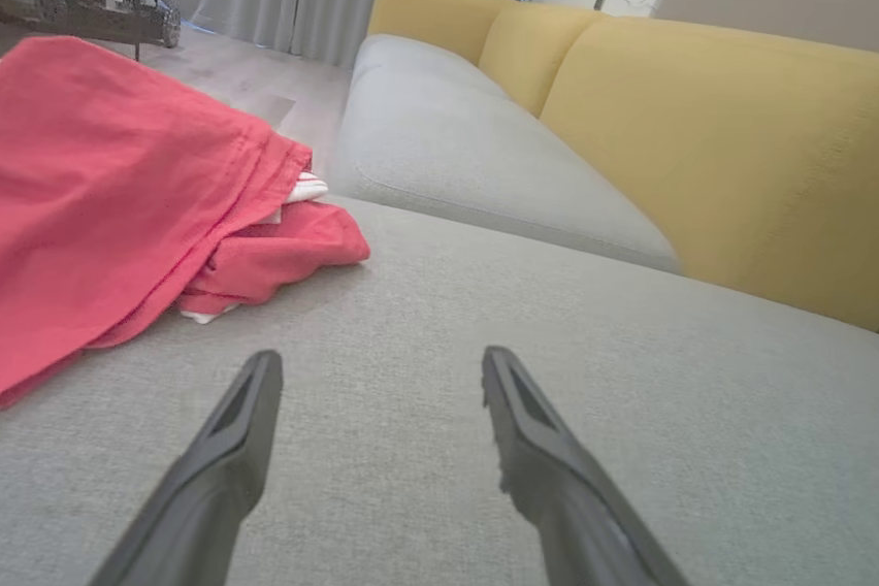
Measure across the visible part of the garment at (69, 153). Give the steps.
Real size: about 15.5 cm
Edges: (24, 41), (141, 330)
Apparent size = sqrt((141 - 24)^2 + (330 - 41)^2) = 312 px
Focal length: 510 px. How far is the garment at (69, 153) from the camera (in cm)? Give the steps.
Depth = focal length * real size / apparent size = 510 * 15.5 / 312 = 25.3 cm
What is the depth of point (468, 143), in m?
0.850
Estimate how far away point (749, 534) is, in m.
0.254
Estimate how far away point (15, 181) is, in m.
0.245
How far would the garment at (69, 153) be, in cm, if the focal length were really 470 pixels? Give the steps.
Depth = focal length * real size / apparent size = 470 * 15.5 / 312 = 23.3 cm
